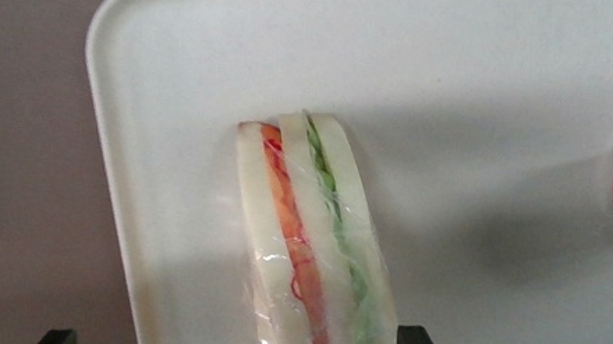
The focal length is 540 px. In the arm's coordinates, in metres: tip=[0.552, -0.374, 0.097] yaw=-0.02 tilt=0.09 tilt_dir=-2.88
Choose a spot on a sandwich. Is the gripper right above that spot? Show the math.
Sandwich: pixel (318, 283)
Going straight down, the gripper lands at: (249, 261)
Gap right in the image: about 0.025 m
Gap up in the image: about -0.004 m
Image right, in the arm's axes = (cos(yaw), sin(yaw)) = (cos(-0.02), sin(-0.02)) = (1.000, -0.020)
Image up, in the arm's axes = (-sin(yaw), cos(yaw)) = (0.020, 1.000)
Move = gap right * image right + gap up * image up = 0.025 * (1.000, -0.020) + (-0.004) * (0.020, 1.000) = (0.025, -0.005) m
Target = tip + move = (0.552, -0.374) + (0.025, -0.005) = (0.577, -0.379) m
Distance to move = sqrt(0.025^2 + (-0.005)^2) = 0.025 m
Lined up (within 0.02 m)? 0.025 >= 0.02, so no
